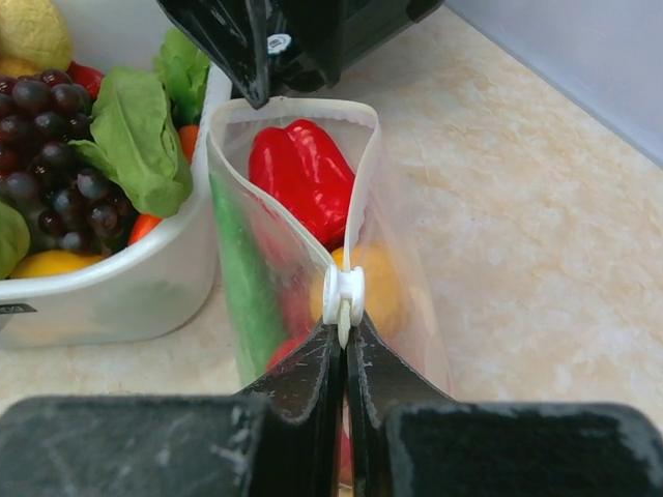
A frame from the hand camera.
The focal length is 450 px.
<question>Verify: point (52, 195) has smaller depth from the camera than point (269, 139). Format: JSON</question>
<answer>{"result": false}</answer>
<question>Please give distance of point (103, 225) from point (154, 205). In mm, please. Format: JSON</question>
<answer>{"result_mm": 117}</answer>
<question>In terms of distance from the camera, by what margin does point (103, 225) exceed point (154, 205) (mm)? Format: JSON</question>
<answer>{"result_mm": 91}</answer>
<question>Give me the range from the camera to point (169, 46). In mm, please. Format: JSON</question>
<answer>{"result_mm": 411}</answer>
<question>Depth estimate for point (68, 223), please. In mm, please. Format: JSON</question>
<answer>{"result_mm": 345}</answer>
<question>Give an estimate of the distance between point (269, 139) and point (68, 223). In mm, please. Format: JSON</question>
<answer>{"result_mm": 182}</answer>
<question>How far is point (598, 386) from me, looking through this camera (mm)? Format: JSON</question>
<answer>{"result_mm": 367}</answer>
<question>Measure the straight-line distance from point (169, 46) to point (52, 195). In mm, please. Format: JSON</question>
<answer>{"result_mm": 168}</answer>
